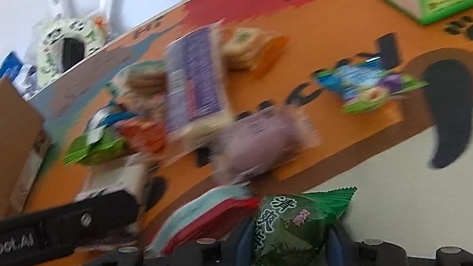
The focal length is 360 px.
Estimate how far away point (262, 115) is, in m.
0.212
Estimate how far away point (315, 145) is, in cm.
19.9
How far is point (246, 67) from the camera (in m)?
0.294
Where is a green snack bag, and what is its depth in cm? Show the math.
Pixel: (291, 223)
Edge pixels: (256, 217), (321, 248)
Span in pixels = sqrt((321 - 256)^2 + (248 - 217)^2) = 72 px
Actual span: about 2.6 cm
Distance from the camera = focal length * actual span / span in pixels = 360 * 2.6 / 72 = 13.0 cm
